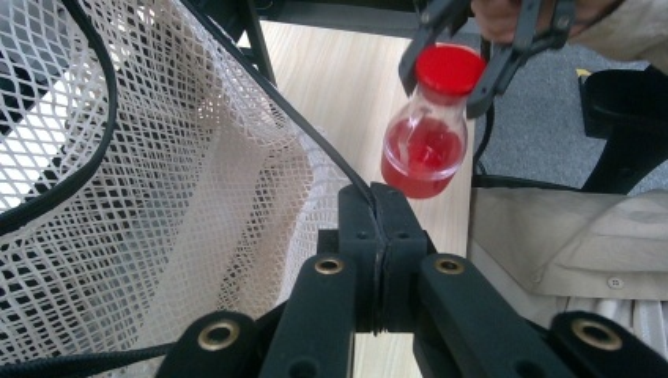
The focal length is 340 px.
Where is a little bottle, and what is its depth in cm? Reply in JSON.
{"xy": [426, 134], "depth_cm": 24.5}
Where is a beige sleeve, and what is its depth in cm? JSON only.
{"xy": [627, 37], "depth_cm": 30.3}
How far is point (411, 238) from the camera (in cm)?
8.1
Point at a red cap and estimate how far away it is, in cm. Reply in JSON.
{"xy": [451, 65], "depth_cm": 20.7}
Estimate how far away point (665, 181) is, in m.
1.075
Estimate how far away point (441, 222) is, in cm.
37.0
